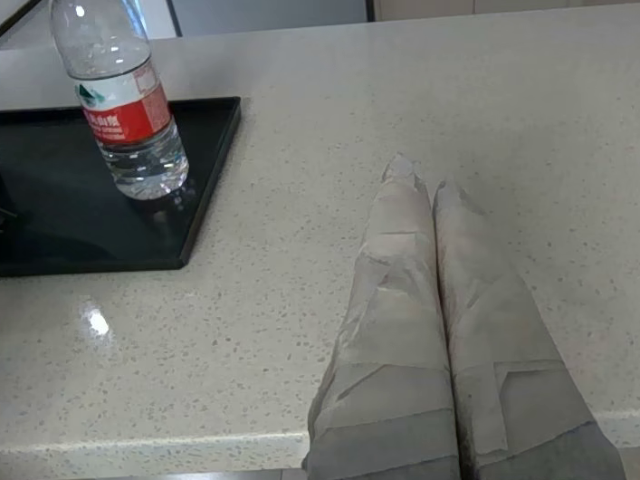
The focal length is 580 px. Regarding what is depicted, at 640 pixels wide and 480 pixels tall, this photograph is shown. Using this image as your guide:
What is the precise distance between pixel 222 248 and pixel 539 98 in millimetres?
328

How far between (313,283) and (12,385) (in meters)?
0.195

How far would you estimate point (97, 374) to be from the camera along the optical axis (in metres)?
0.373

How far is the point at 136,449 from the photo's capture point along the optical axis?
0.339 m

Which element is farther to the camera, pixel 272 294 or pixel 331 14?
pixel 331 14

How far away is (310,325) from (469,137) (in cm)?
23.4

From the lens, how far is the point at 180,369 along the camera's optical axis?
0.369 metres

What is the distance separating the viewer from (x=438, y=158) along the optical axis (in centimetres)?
49.2

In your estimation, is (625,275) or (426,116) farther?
(426,116)

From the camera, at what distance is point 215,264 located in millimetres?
439

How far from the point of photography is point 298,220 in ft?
1.504

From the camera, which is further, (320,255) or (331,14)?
(331,14)

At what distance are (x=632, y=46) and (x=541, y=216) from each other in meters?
0.316

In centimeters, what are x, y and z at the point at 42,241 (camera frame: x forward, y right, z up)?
(47.6, -21.4, -0.1)

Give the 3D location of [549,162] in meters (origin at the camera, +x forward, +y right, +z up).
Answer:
(0.462, 0.188, 0.064)

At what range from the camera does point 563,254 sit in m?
0.391

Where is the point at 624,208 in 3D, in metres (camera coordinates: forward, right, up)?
(0.411, 0.226, 0.023)

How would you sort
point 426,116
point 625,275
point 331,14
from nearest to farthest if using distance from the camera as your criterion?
1. point 625,275
2. point 426,116
3. point 331,14

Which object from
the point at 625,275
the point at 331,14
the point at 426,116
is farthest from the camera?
the point at 331,14

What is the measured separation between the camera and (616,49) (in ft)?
1.954

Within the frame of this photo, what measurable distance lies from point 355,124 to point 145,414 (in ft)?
1.037

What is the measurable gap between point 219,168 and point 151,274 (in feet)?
0.416

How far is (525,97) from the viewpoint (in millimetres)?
540
